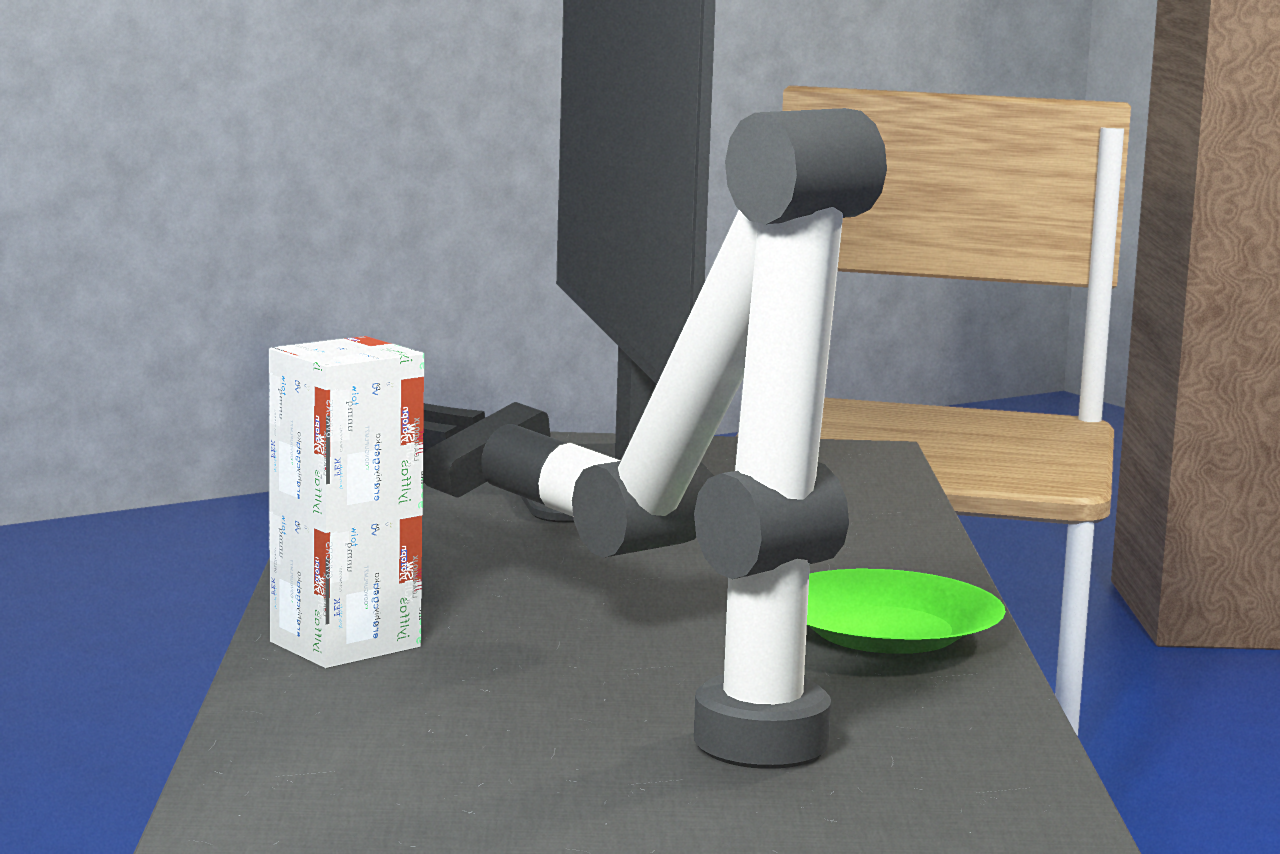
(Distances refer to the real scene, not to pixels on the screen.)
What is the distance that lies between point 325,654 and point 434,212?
2881 millimetres

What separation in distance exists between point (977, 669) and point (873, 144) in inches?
16.38

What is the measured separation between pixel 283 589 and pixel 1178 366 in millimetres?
2193

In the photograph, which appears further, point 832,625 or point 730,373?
point 832,625

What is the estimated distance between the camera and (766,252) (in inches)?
53.66

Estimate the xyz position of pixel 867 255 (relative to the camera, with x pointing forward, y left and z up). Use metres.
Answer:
(3.020, -0.282, 0.213)

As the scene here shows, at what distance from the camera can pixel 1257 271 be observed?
348.9 centimetres

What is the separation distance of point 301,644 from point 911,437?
4.652 feet

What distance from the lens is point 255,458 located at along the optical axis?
168.98 inches

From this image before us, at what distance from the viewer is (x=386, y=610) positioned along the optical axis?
158.9 cm

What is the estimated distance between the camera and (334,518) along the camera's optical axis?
1.55m

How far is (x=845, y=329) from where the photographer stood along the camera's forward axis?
16.344 feet

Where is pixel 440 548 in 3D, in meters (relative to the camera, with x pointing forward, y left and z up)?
(1.842, 0.151, -0.092)

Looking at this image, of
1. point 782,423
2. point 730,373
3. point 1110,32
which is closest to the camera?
point 782,423

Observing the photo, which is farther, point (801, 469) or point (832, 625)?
point (832, 625)

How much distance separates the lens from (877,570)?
5.743 feet

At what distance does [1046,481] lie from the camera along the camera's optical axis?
2703mm
